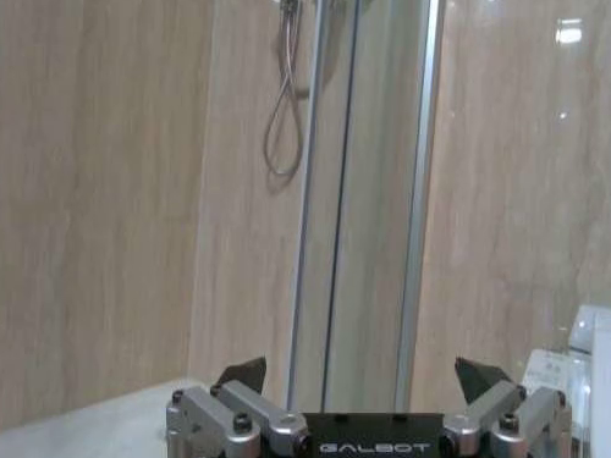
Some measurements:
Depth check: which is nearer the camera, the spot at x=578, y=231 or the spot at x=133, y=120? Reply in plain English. Between the spot at x=578, y=231 and the spot at x=133, y=120, the lens is nearest to the spot at x=578, y=231.
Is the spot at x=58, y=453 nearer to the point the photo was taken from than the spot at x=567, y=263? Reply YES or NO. NO
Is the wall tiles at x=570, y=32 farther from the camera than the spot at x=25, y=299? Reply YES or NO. NO
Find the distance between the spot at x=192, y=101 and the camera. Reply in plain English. The range from the camera to the spot at x=192, y=101 is 1449 millimetres.
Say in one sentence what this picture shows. A robot gripper is facing a bathroom shower area with beige, wood-grained walls, a metal-framed glass panel and a looped hose.
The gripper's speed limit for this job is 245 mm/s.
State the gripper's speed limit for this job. 245 mm/s
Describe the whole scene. The view looks into what appears to be a bathroom shower, with glossy beige walls and a glass panel in metal framing. A silvery hose hangs in a loop near the top, and part of a white fixture shows at the right edge. At the bottom, an open gripper with black fingertips and grey metal links is visible, marked GALBOT.
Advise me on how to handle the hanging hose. Grip the loop gently and avoid tugging or kinking it.
